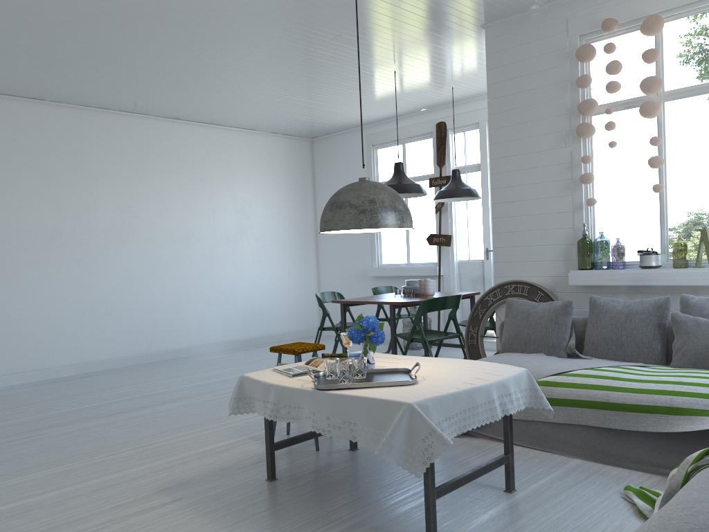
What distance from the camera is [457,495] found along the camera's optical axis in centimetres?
362

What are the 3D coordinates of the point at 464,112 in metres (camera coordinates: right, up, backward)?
(1.64, 2.44, -9.10)

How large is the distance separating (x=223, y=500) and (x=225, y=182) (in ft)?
23.5

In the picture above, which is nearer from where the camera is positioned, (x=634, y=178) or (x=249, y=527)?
(x=249, y=527)

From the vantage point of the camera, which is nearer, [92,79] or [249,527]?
[249,527]

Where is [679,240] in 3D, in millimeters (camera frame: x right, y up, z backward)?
(5597, 627, -10570)

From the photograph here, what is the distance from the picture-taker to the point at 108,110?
8691 millimetres

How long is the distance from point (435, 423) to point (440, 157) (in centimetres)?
683

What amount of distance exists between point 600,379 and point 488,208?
16.3ft

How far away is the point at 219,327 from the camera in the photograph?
1001cm

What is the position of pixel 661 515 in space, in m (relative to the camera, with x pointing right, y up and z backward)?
(1.09, -0.84, -2.17)

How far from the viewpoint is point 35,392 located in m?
7.25

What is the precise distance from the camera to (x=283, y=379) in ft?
12.1

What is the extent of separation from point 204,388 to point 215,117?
14.7ft

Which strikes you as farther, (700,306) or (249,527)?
(700,306)

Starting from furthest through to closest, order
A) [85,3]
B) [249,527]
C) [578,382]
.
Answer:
[85,3]
[578,382]
[249,527]

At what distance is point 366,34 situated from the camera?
6231 millimetres

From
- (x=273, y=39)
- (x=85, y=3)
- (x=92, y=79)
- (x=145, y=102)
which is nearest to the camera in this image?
(x=85, y=3)

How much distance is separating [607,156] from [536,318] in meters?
1.59

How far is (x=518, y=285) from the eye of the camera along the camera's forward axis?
5951mm

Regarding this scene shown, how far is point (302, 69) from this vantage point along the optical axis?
727cm

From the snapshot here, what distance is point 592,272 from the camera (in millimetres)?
5336

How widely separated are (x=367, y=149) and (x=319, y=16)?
4.85 m
